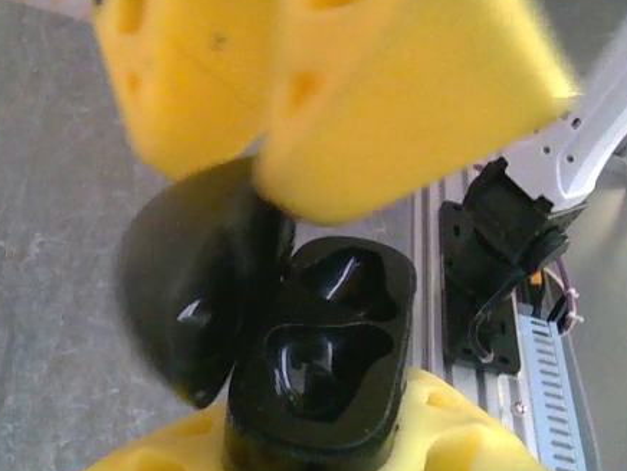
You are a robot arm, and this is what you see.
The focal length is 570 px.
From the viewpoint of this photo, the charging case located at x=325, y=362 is 7.7cm away.
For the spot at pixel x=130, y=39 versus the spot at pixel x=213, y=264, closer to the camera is the spot at pixel x=213, y=264.
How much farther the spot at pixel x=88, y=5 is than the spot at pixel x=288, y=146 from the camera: 67.7cm.
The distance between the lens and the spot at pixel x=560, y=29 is 6.6cm.
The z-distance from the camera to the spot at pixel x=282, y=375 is 7.1cm.
